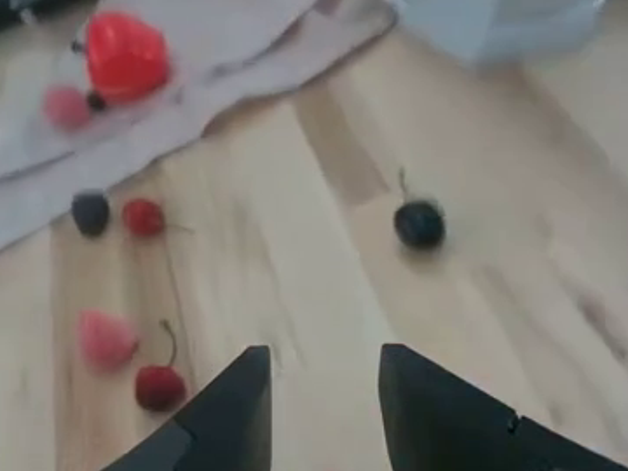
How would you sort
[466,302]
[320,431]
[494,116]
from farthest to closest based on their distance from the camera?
1. [494,116]
2. [466,302]
3. [320,431]

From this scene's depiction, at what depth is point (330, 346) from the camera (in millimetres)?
270

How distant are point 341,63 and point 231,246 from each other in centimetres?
15.6

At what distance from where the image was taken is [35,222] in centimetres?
36.5

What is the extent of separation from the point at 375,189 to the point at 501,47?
11.6 cm

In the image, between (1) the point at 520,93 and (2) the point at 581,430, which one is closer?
(2) the point at 581,430

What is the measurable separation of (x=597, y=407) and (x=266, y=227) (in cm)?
18.3

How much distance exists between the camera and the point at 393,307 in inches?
10.83

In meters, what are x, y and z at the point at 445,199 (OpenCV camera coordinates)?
(0.069, -0.018, 0.306)

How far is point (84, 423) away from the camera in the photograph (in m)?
0.27

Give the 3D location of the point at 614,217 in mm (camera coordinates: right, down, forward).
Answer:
(142, -8, 279)

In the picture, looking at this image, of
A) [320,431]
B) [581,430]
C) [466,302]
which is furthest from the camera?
[466,302]

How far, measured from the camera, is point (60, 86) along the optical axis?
1.326 ft

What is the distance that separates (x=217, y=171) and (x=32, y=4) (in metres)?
0.32

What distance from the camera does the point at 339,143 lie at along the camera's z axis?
0.35m

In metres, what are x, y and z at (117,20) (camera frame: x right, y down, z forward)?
(-0.137, -0.149, 0.390)

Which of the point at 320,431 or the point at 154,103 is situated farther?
the point at 154,103

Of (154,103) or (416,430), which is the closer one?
(416,430)

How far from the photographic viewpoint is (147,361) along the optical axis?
0.938 ft

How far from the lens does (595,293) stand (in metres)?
0.26

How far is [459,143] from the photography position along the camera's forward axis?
32.7 cm

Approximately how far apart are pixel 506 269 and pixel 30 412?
25.3cm

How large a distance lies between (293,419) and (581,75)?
252mm
